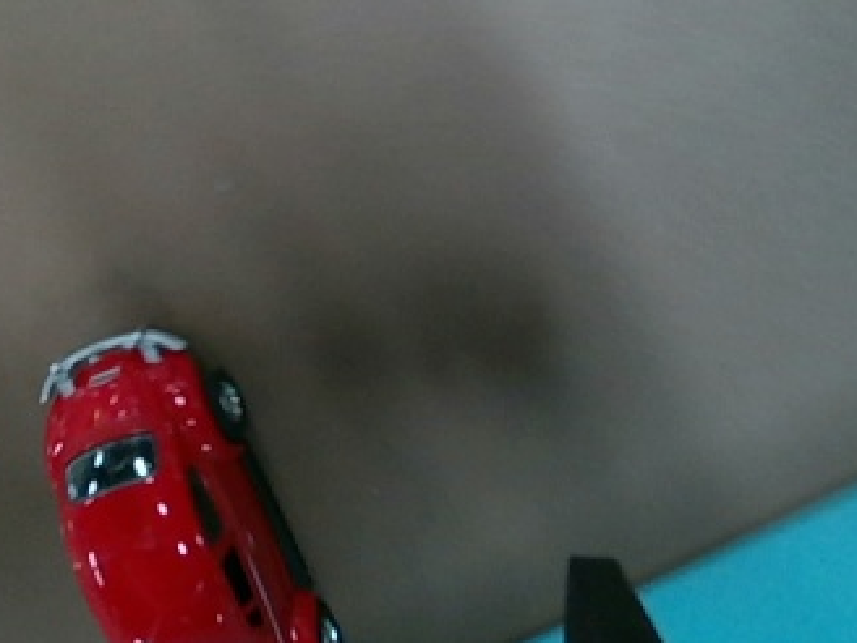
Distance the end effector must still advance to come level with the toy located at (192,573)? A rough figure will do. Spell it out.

two inches

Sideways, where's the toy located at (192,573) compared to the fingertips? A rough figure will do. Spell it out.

one inch left

